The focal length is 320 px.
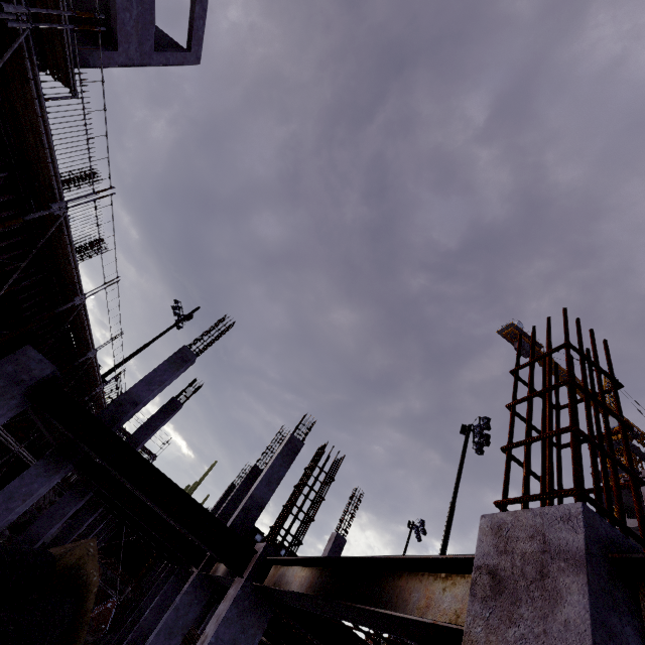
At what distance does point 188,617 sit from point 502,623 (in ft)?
31.7

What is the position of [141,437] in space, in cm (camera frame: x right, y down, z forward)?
(-776, 495, 1383)

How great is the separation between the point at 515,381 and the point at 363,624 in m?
2.41

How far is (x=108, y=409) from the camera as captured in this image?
31.3 feet

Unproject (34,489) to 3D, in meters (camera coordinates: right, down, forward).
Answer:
(-7.12, 4.13, 7.98)

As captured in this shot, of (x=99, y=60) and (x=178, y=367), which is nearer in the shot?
(x=178, y=367)

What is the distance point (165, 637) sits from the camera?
7559mm

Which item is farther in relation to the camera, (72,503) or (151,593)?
(151,593)

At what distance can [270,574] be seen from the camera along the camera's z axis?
4852 millimetres

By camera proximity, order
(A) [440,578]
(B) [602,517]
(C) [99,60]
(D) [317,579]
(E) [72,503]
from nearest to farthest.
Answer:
(B) [602,517] < (A) [440,578] < (D) [317,579] < (E) [72,503] < (C) [99,60]

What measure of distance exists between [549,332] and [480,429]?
20.6 metres

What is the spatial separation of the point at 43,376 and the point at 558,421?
6793mm

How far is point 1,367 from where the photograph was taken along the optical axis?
493 cm

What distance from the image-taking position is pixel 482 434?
20.7 metres

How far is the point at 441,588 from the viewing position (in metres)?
2.15

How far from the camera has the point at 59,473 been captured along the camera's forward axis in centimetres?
837

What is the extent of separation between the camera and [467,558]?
196 cm

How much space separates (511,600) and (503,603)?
45 mm

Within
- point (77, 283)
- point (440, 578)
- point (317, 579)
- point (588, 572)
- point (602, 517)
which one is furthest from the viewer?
point (77, 283)

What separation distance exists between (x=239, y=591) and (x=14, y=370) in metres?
4.76

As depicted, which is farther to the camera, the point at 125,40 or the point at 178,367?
the point at 125,40

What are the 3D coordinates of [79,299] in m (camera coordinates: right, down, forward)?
(-8.44, -0.79, 11.18)

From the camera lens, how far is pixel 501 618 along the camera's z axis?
56.6 inches
